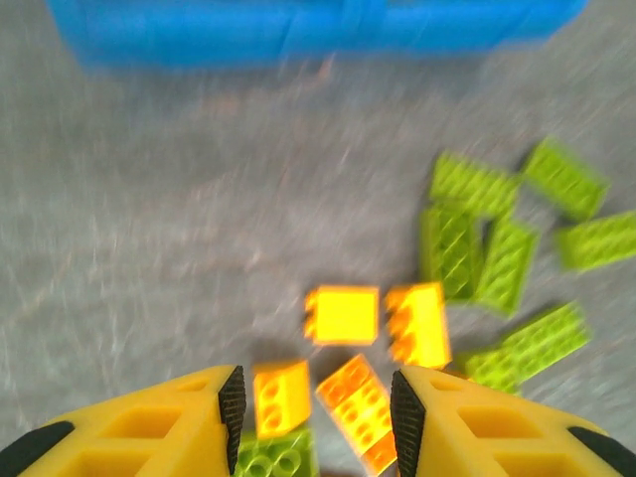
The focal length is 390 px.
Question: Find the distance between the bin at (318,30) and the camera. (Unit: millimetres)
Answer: Approx. 217 millimetres

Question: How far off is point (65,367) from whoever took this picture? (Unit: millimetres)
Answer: Approx. 214 millimetres

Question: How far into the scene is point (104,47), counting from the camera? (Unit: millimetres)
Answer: Approx. 191 millimetres

